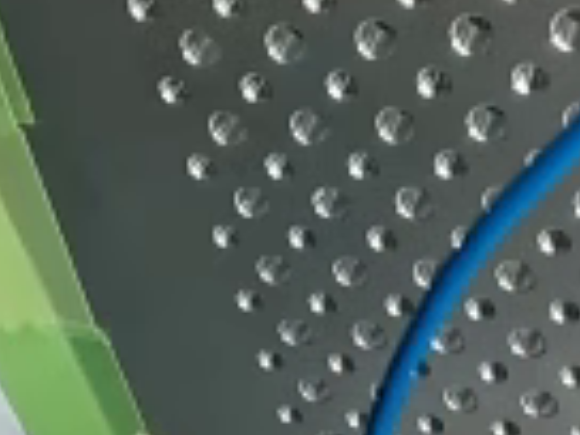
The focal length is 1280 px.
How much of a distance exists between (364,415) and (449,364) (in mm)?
36

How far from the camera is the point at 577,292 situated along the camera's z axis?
0.284 m

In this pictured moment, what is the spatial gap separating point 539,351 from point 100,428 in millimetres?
144

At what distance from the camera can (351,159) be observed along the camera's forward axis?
285 millimetres

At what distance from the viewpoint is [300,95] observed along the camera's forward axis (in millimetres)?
279

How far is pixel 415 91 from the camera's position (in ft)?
0.878

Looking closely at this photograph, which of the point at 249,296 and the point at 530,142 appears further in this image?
the point at 249,296

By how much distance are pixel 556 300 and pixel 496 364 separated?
0.031 meters

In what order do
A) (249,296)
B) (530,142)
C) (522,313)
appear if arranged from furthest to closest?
(249,296) → (522,313) → (530,142)

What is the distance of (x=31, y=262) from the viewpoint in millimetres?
344

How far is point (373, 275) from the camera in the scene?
0.994ft

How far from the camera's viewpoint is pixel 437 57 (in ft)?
0.856

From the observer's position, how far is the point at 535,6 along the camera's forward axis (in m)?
0.246

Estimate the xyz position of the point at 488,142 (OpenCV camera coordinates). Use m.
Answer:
(0.041, -0.016, 0.269)

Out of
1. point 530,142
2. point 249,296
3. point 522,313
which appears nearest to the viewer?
point 530,142

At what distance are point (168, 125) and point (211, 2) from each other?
3.6cm

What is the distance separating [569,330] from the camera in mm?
292

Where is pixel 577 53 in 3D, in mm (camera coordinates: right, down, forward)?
(56, -32, 249)

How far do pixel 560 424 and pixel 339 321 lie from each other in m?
0.061

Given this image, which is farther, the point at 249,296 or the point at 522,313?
the point at 249,296

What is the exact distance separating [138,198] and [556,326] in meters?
0.105

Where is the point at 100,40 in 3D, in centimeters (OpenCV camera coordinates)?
(-4.1, -3.8, 29.0)
